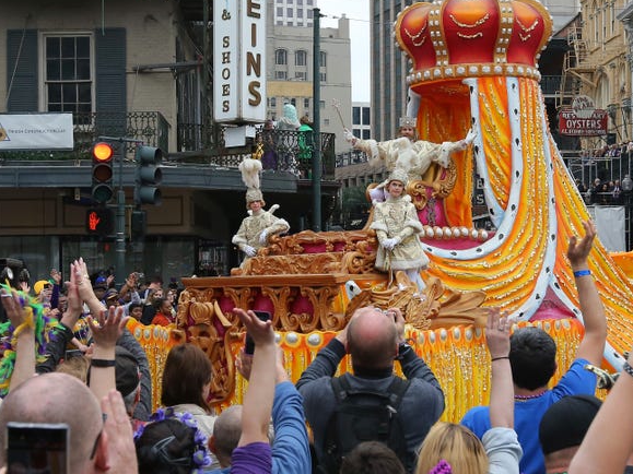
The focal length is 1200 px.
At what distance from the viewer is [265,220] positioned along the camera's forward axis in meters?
13.5

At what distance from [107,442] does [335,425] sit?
101 inches

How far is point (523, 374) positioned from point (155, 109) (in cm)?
2147

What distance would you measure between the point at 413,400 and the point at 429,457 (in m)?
1.25

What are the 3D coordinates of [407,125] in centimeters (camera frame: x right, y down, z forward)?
(110, -136, 1455)

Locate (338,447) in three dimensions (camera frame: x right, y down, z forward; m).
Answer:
(0.10, 0.95, 5.42)

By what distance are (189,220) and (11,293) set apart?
20.9 meters

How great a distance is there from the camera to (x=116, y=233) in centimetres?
1460

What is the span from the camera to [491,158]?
1377 centimetres

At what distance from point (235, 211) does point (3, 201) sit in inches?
272

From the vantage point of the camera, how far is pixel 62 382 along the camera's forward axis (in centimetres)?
285

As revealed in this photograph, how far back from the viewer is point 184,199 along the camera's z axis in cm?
2630

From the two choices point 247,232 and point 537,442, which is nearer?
point 537,442

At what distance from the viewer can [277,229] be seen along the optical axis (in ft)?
44.0

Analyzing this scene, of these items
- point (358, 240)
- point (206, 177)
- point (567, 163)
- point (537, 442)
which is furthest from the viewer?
point (567, 163)

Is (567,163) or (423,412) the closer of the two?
(423,412)

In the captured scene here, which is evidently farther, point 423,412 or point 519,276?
point 519,276

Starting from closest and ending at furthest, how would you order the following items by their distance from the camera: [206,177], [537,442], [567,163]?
1. [537,442]
2. [206,177]
3. [567,163]

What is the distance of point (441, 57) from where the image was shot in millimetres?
14187

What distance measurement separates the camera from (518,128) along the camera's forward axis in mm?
13817

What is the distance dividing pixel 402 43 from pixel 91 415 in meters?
12.1

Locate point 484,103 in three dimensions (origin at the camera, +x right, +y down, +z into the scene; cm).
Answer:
(195, -156, 1388)

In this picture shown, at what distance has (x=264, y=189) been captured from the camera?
2604 cm
